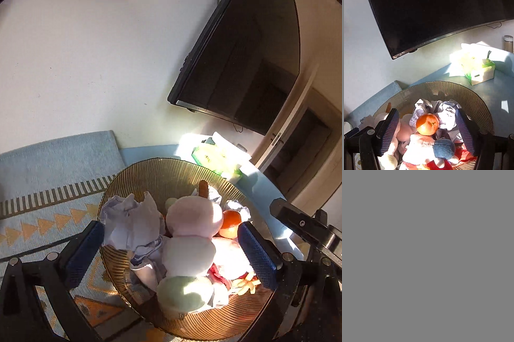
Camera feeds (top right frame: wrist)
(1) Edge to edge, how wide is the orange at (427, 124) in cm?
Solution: 4.0 centimetres
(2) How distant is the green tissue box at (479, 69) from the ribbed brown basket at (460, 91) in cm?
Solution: 12.5 centimetres
